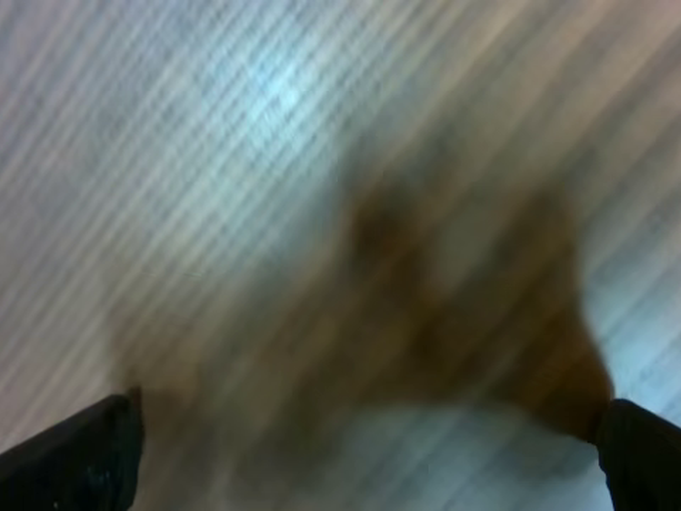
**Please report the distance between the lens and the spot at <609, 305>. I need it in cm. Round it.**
About 8cm.

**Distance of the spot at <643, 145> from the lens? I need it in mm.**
About 78mm.

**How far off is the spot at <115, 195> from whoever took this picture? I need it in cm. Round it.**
About 9cm.

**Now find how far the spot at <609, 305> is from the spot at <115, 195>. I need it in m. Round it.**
About 0.10m.

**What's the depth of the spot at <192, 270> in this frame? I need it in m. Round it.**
About 0.09m.

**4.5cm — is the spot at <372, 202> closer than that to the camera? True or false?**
False.

